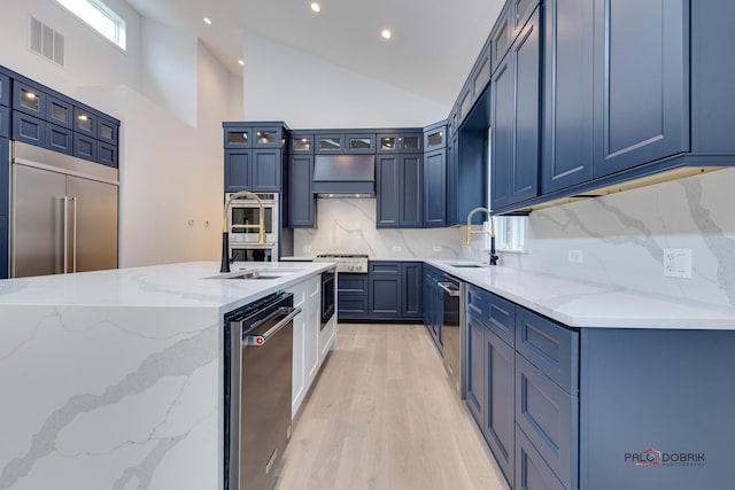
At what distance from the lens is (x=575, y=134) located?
1.44 metres

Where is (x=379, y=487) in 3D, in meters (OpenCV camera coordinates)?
(0.06, 1.12, 1.55)

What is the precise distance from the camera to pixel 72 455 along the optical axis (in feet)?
3.45

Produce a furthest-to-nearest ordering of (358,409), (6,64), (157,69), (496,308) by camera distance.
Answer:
(157,69) → (6,64) → (358,409) → (496,308)

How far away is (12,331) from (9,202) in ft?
9.87

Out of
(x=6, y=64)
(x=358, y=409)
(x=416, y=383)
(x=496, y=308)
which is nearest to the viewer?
(x=496, y=308)

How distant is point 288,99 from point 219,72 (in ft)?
8.83

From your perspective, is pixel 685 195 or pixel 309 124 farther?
pixel 309 124

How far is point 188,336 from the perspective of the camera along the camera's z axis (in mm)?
1045

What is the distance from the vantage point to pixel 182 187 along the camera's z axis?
5.65 metres

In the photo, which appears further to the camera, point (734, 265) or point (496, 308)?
point (496, 308)

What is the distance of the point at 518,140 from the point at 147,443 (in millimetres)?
2263

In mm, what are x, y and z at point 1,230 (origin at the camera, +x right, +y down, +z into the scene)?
(-3305, -135, 3018)

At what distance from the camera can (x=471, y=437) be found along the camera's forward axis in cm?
194

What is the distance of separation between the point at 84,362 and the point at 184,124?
5701 millimetres

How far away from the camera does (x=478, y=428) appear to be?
1992 mm

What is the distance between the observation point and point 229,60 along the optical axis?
6.82 meters

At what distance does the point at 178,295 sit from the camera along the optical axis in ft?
4.01

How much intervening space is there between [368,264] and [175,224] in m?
3.30

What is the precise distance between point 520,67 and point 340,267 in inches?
127

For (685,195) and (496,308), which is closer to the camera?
(685,195)

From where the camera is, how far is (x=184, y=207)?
5.71m

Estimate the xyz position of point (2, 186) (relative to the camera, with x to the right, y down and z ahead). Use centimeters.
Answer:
(-329, -53, 302)
